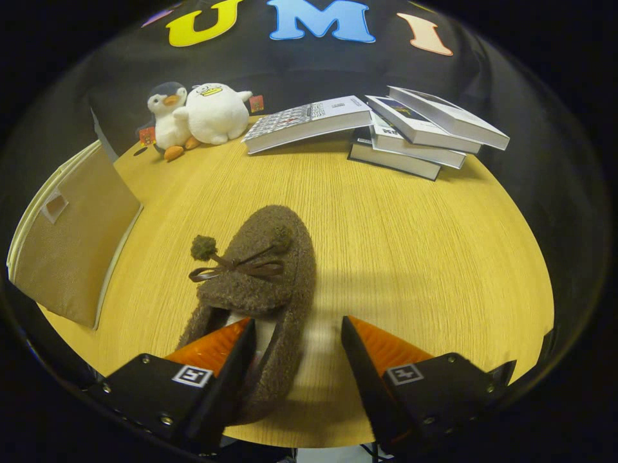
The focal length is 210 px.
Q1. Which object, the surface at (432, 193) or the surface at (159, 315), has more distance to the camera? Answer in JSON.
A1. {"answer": "surface at (432, 193)"}

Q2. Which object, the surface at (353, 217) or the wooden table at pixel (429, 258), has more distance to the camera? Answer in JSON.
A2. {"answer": "surface at (353, 217)"}

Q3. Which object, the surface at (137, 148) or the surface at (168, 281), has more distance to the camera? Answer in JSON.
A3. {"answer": "surface at (137, 148)"}

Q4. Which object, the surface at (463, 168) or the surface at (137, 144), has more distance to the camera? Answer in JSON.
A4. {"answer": "surface at (137, 144)"}

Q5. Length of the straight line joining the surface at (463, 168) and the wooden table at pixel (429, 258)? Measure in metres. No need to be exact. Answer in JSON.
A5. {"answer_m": 0.29}

